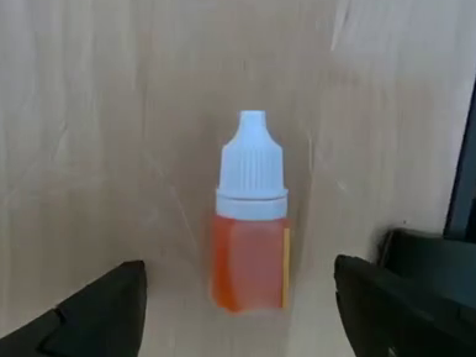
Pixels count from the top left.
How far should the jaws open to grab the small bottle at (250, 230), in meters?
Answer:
approx. 0.017 meters
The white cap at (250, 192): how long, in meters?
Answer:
approx. 0.026 meters
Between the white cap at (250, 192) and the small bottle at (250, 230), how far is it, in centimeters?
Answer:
approx. 0.9 centimeters
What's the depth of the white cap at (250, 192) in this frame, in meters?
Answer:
approx. 0.094 meters
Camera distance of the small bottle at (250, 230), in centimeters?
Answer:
approx. 9.5 centimeters
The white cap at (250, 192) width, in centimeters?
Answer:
approx. 1.5 centimeters
